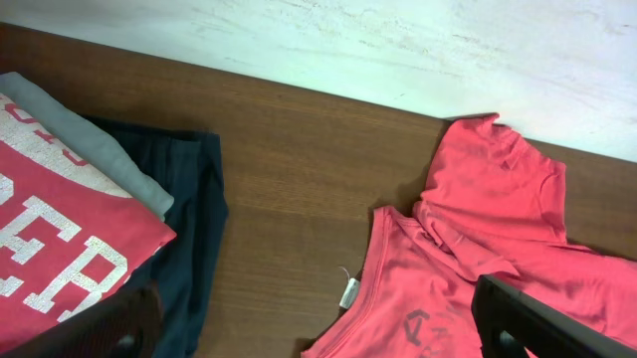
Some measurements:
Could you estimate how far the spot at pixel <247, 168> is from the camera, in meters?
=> Roughly 0.347 m from the viewpoint.
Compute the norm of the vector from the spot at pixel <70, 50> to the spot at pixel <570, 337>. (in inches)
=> It's about 17.0 in.
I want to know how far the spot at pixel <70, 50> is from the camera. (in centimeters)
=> 32.5 cm from the camera.
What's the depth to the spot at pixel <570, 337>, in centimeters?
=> I'd estimate 6.1 cm.
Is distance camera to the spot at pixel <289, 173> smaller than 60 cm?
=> Yes
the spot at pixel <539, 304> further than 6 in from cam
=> No
